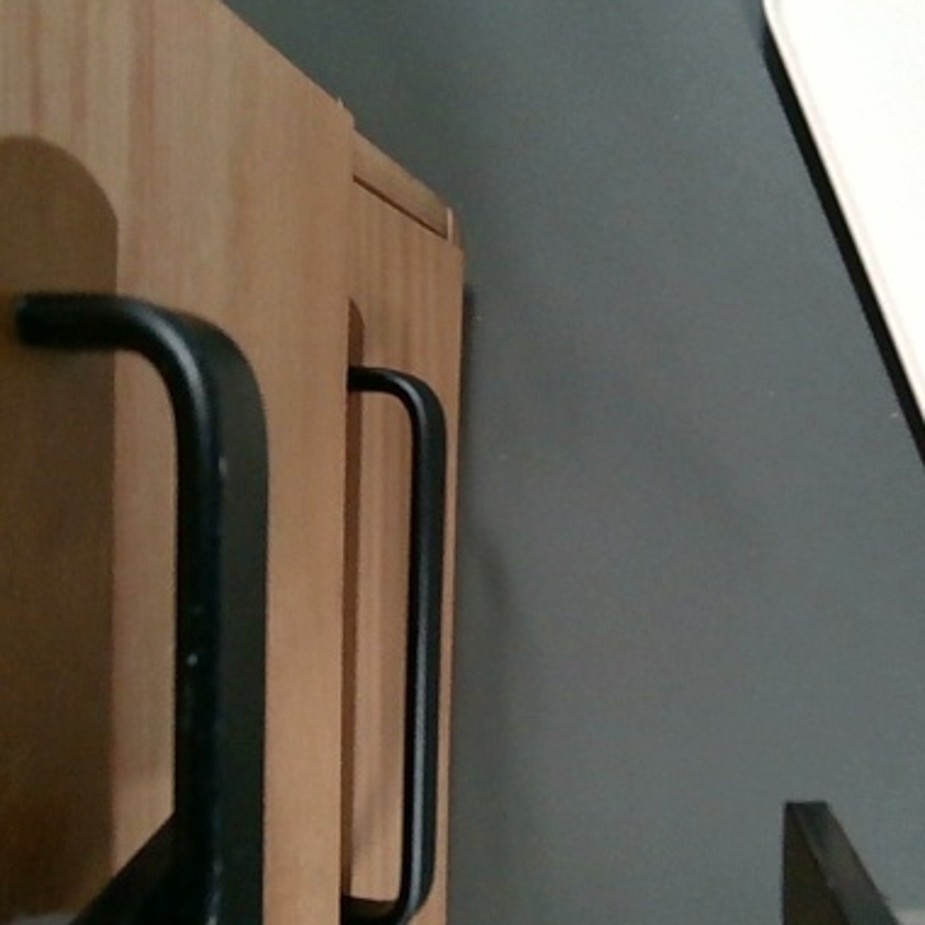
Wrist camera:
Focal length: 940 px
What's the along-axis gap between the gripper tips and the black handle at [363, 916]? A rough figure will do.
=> Roughly 11 cm ahead of the tips.
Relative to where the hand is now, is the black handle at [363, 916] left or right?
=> I'm going with left.
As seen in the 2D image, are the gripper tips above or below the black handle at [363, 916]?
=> In the 2D image, the gripper tips are above the black handle at [363, 916].
